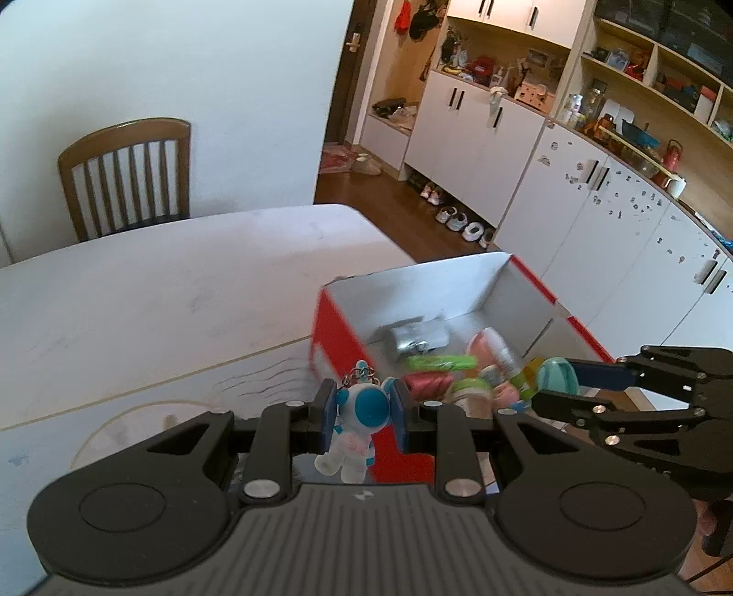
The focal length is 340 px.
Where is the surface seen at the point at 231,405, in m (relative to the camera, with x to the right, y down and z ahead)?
(-0.131, 0.100, 0.313)

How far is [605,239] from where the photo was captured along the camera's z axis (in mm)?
1438

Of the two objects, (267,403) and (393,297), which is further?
(393,297)

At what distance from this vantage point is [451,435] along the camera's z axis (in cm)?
8.4

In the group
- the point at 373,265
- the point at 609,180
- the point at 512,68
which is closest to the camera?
the point at 373,265

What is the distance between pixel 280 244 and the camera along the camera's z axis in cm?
51.2

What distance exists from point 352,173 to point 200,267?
7.825 ft

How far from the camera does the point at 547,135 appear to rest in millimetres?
1532

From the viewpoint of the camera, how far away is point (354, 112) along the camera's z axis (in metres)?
2.74

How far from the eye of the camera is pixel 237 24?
2.405 ft

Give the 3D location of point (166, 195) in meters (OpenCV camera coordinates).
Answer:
(-0.676, -0.377, 1.003)

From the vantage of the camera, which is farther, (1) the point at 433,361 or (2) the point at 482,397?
(1) the point at 433,361

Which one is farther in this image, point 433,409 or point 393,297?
point 393,297

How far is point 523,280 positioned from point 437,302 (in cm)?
12.3

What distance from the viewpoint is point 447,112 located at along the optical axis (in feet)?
6.71

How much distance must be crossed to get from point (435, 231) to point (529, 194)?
68.8cm

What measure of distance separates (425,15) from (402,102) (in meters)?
0.87

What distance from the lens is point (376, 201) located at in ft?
7.64

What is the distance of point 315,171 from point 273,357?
1134 millimetres

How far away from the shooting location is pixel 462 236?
2.23 meters

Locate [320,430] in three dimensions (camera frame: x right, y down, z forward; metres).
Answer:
(-0.013, 0.037, 0.097)

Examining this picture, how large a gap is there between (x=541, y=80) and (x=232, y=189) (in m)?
1.99

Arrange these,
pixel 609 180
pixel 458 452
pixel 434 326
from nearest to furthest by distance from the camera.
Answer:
pixel 458 452, pixel 434 326, pixel 609 180
